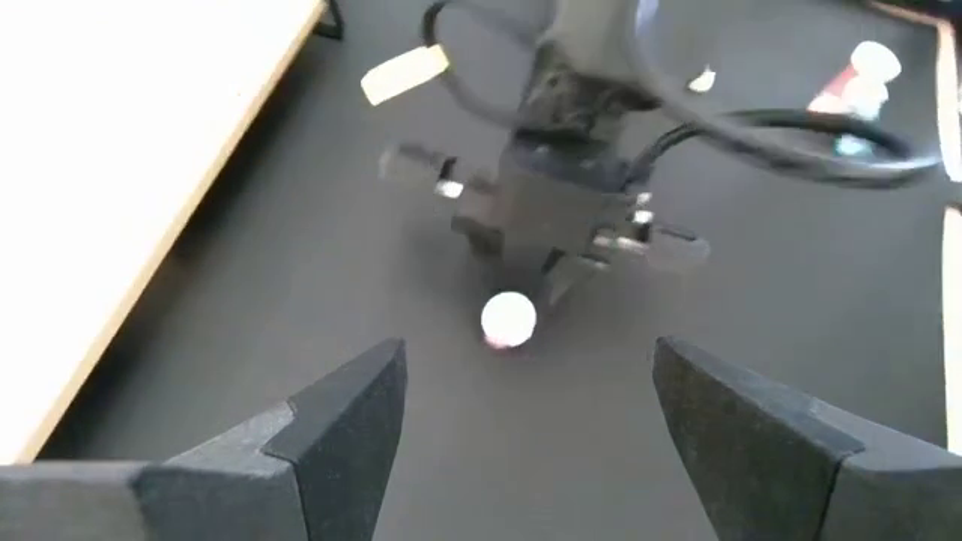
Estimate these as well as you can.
**Question:** Find the true width of the white cap seen at (x=877, y=65). Give it in centimeters. Roughly is fine.
**Answer:** 3 cm

